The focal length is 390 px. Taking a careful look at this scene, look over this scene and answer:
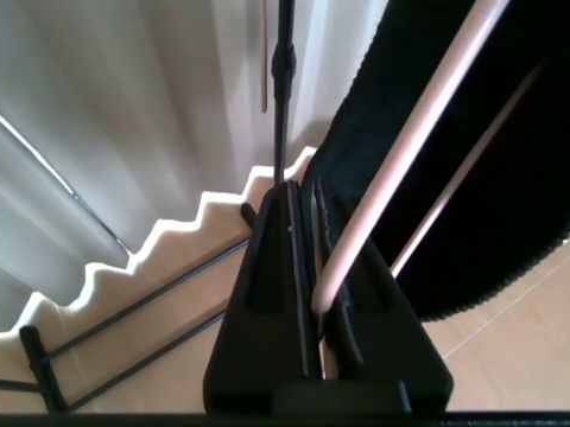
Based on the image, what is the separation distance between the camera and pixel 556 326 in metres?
1.207

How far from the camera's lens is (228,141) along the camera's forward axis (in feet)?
3.696

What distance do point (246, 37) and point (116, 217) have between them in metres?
0.600

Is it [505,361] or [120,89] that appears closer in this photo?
[120,89]

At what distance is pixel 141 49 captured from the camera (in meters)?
0.753

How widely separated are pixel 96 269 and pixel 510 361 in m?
1.293

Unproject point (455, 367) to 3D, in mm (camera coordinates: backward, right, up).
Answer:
(-1145, 494, -448)

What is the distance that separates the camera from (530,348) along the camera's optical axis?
3.844ft

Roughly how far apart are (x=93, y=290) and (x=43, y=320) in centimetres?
16.6

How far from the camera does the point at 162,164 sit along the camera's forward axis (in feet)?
3.389

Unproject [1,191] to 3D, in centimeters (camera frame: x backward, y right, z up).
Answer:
(-78.6, -58.8, 4.6)

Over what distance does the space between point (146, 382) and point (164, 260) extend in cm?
37.4

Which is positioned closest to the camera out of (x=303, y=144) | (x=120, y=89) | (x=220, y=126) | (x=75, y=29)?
(x=75, y=29)

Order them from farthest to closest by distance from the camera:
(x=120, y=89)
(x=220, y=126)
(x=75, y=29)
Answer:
(x=220, y=126)
(x=120, y=89)
(x=75, y=29)

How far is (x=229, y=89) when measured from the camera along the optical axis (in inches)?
37.98

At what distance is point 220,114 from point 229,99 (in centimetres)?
4.7

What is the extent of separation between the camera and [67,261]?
1103 mm

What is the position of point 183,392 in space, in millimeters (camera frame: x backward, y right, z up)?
(-1090, -289, -505)

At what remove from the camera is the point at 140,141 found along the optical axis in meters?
0.940

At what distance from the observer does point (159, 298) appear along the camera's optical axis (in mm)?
1214

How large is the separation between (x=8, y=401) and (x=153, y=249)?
1.895 feet

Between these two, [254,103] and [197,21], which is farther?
[254,103]

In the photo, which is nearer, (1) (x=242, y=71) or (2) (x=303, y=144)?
(1) (x=242, y=71)
